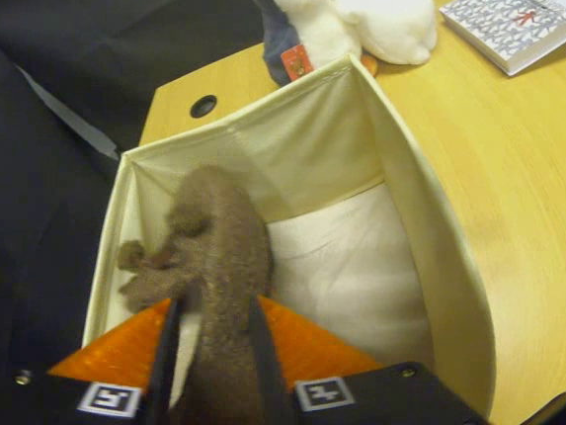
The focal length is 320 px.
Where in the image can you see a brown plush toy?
[216, 273]

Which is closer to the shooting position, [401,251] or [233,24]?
[401,251]

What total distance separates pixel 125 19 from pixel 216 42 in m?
0.22

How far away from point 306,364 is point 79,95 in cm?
88.4

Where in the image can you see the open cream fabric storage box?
(419,204)

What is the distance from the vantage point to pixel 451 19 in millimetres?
349

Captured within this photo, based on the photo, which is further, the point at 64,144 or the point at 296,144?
the point at 64,144

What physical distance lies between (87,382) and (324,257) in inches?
9.70

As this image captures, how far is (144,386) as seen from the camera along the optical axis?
0.247 ft

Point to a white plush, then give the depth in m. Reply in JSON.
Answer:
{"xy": [389, 6], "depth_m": 0.290}

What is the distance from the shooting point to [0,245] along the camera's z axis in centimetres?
46.3

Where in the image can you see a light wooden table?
(537, 164)

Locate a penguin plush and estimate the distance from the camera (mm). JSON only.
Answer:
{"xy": [298, 11], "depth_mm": 288}

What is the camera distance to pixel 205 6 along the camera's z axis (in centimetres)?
53.1

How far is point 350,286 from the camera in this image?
10.86 inches

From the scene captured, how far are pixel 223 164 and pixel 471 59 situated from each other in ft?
1.23

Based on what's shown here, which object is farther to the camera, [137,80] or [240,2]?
[137,80]

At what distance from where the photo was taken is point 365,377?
7.9 centimetres

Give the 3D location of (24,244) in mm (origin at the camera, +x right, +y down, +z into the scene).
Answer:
(-525, 96, 514)

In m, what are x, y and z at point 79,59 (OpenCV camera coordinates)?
(-0.471, -0.417, 0.578)

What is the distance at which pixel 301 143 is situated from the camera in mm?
233

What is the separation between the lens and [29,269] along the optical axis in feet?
1.69
